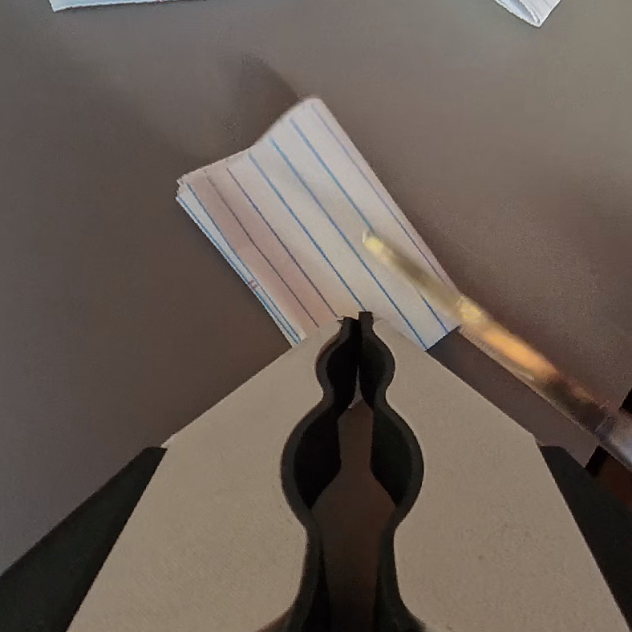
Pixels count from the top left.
viewer distance to the surface at x=445, y=176: 17.9cm
the surface at x=167, y=411 z distance from camera: 13.9cm
point-to-point distance the surface at x=324, y=126–the surface at x=305, y=181: 1.7cm
closest between the surface at x=366, y=484 and the surface at x=324, y=126: the surface at x=366, y=484
